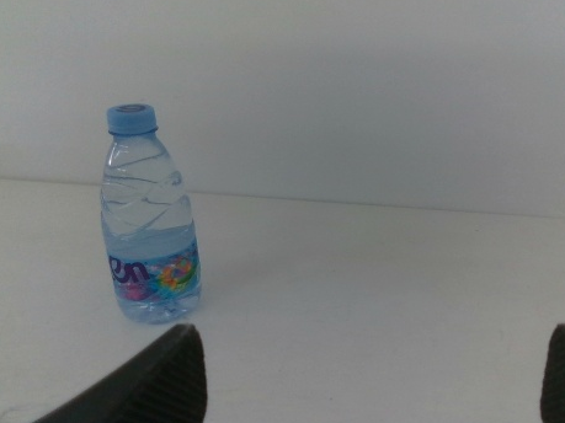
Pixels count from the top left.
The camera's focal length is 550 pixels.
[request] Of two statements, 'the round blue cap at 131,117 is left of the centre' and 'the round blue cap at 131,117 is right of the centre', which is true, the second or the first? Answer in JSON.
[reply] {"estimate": "the first"}
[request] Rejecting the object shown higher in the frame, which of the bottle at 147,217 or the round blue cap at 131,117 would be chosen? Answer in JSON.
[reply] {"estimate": "the bottle"}
